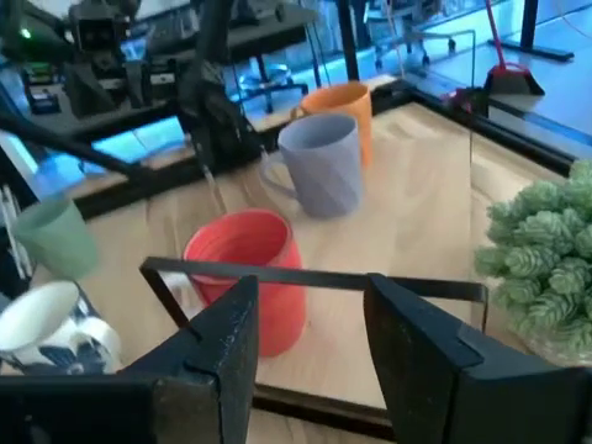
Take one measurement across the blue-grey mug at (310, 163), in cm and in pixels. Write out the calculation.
True size ≈ 11.8 cm
Opposite edges: (307, 115), (314, 216)
Size in the image = √((314 - 307)² + (216 - 115)²) = 101 px
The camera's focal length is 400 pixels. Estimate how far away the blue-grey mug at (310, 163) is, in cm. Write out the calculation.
Distance from the camera = focal length · true size / size in the image = 400 · 11.8 / 101 = 46.7 cm
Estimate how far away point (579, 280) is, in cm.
24.9
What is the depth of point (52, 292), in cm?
38.8
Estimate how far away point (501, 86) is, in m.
2.451
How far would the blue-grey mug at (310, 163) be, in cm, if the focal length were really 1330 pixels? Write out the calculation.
Distance from the camera = focal length · true size / size in the image = 1330 · 11.8 / 101 = 155.4 cm
